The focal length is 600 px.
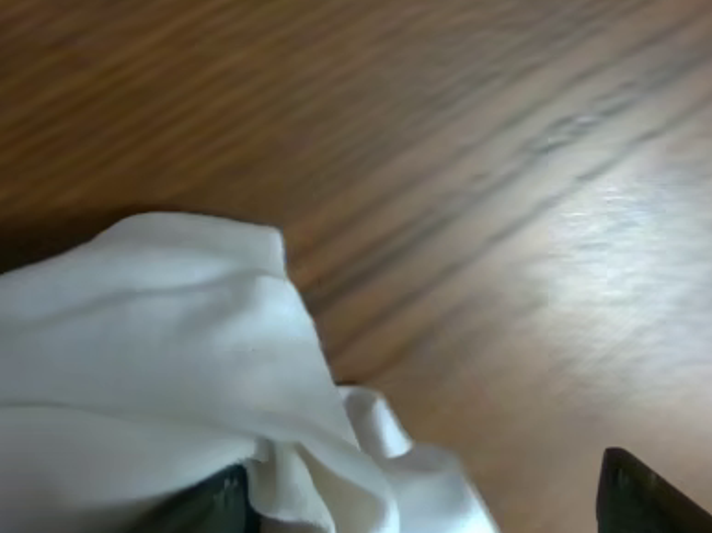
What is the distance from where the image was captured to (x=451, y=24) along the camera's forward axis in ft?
0.364

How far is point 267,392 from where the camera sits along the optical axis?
101 mm

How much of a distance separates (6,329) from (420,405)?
0.076m

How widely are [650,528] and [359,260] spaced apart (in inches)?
2.68

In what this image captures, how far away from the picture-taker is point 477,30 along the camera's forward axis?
0.370ft

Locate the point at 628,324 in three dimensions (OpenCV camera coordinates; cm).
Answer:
(6.8, 1.4, 14.1)

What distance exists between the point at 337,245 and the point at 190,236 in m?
0.026

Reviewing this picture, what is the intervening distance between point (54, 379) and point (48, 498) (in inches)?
0.66

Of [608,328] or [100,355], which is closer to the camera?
[100,355]

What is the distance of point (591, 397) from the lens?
0.143 meters

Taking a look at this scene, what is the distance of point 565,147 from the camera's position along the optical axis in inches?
4.90

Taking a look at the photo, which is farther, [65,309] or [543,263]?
[543,263]

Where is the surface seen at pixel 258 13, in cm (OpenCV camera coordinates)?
(-1.6, -4.2, 10.1)

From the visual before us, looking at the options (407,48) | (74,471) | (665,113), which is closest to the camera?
(74,471)

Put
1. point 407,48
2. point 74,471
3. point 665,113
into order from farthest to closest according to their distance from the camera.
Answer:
point 665,113, point 407,48, point 74,471

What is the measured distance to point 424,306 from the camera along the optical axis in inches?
4.84

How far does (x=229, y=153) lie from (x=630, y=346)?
0.106 metres

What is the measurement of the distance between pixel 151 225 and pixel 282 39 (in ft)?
0.124

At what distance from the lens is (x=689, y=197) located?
13.9 centimetres

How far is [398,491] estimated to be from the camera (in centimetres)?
12.3

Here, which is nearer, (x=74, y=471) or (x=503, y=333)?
(x=74, y=471)

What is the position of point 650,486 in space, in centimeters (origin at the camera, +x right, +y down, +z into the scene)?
(3.8, 2.9, 7.3)

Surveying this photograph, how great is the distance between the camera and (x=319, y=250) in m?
0.114
